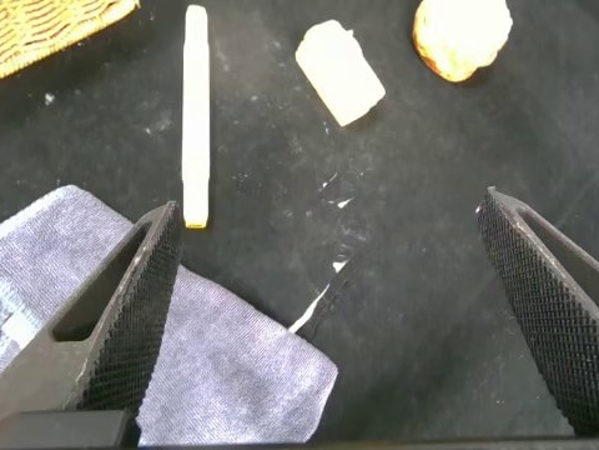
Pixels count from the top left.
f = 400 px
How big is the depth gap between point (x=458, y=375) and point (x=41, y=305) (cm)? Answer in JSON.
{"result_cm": 10.0}

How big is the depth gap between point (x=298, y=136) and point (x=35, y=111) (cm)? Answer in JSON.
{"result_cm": 5.8}

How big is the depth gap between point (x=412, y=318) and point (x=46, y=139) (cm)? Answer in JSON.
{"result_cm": 5.6}

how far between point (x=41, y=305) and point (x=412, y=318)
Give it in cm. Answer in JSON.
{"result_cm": 22.4}

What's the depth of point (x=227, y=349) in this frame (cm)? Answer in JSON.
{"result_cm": 20.7}

